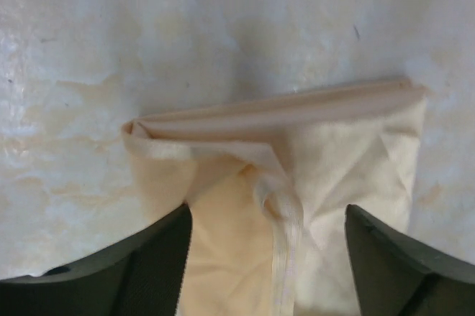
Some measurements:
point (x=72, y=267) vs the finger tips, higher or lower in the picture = lower
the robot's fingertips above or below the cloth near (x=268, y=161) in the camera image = below
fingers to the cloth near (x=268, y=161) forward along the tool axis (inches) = 1.0
